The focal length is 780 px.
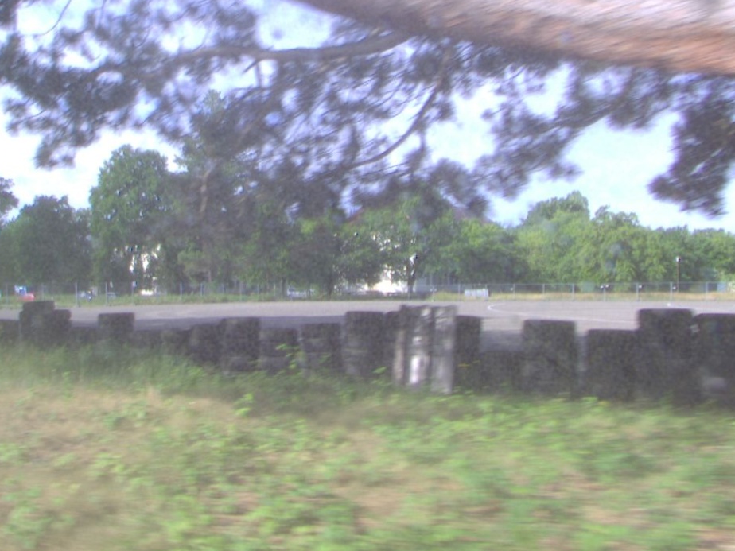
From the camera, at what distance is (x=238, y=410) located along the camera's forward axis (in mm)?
7424

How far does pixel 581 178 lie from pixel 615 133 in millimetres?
641

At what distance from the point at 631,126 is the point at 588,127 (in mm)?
1681

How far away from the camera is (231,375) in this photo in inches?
457

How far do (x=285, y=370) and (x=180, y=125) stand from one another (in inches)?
148

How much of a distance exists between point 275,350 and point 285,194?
3035mm

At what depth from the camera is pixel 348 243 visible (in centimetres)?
937

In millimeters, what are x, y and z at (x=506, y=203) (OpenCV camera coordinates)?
(1731, -891, 10276)

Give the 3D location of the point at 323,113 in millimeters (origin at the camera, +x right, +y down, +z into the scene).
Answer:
(-529, -1807, 9071)

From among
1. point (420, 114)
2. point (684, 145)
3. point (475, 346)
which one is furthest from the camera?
point (684, 145)

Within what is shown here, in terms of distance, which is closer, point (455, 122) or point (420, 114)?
point (420, 114)

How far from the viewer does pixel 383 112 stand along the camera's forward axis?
10404 mm

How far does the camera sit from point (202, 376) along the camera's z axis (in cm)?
1072

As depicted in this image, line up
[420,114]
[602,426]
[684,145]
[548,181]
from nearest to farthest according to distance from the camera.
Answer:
[602,426]
[420,114]
[548,181]
[684,145]

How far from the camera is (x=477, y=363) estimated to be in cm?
920

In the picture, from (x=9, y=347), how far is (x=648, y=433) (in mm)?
9633

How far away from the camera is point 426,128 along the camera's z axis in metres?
9.33

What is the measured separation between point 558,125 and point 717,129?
176cm

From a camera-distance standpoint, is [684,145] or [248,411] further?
[684,145]

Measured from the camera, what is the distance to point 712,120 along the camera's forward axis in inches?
392

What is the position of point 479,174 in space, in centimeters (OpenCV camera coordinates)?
(136, -121, 999)

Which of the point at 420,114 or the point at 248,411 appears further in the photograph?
the point at 420,114

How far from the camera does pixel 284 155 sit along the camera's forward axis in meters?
8.77
